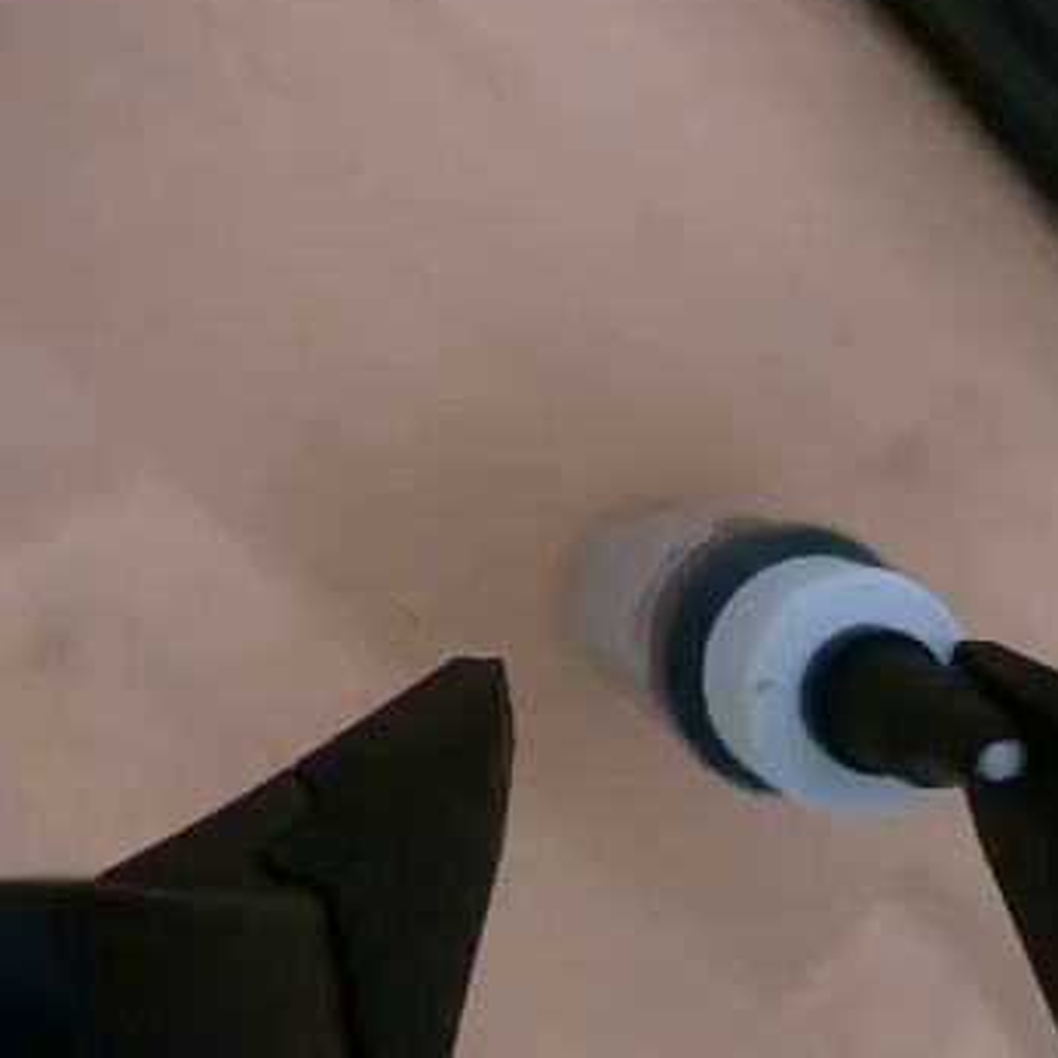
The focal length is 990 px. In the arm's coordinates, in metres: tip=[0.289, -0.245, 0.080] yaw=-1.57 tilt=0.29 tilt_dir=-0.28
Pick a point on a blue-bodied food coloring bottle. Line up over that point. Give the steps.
Blue-bodied food coloring bottle: at (777, 651)
Spot straight below the gripper: (735, 678)
Offset right in the picture ≈ 0.004 m
Offset up in the picture ≈ 0.005 m
Picture right, in the arm's axes = (cos(yaw), sin(yaw)) = (cos(-1.57), sin(-1.57)) = (0.001, -1.000)
Picture up, in the arm's axes = (-sin(yaw), cos(yaw)) = (1.000, 0.001)
Move = offset right × picture right + offset up × picture up = 0.004 × (0.001, -1.000) + 0.005 × (1.000, 0.001) = (0.005, -0.004) m
Target = tip + move = (0.289, -0.245) + (0.005, -0.004) = (0.294, -0.249) m
Length of the move = √(0.005² + (-0.004)²) = 0.006 m
Already lined up (within 0.02 m)? 0.006 < 0.02, so yes
